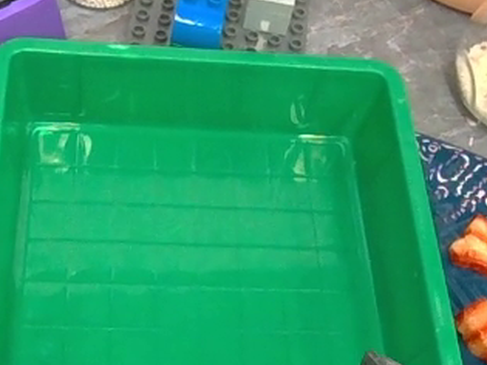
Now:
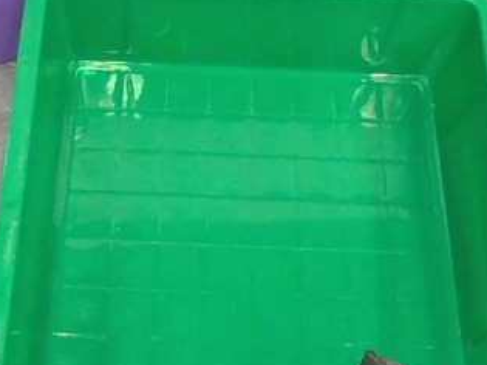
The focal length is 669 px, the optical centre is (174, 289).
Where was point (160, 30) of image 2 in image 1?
[110, 95]
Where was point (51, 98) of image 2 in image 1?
[13, 154]
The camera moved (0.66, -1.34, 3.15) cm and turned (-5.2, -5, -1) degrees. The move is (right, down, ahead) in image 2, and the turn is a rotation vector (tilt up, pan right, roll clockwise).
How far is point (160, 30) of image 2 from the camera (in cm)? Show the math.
Same point in image 1: (110, 95)
Lens distortion: small
With the camera's turn undone = (110, 95) rotated by (5.2, 5, 1) degrees = (172, 28)
Parallax in x = 172 - 160 = 12 px
Pixels from centre = 172 - 174 = -2 px
Depth = (focal length * move right - pixels from centre * move ahead) / parallax = (669 * 0.66 - (-2) * 3.15) / 12 = (441.54 - (-6.3)) / 12 = 447.84 / 12 = 37.3 cm
